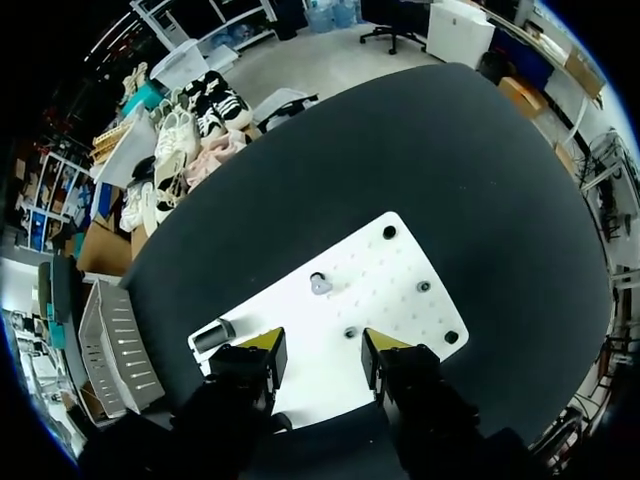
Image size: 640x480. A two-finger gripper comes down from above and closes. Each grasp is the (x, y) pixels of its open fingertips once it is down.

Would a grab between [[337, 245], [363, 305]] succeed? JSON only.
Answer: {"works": false, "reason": "misses"}

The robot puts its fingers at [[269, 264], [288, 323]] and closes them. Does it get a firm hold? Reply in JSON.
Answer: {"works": false, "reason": "misses"}

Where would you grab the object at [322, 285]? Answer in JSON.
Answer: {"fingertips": [[325, 306], [326, 265]]}

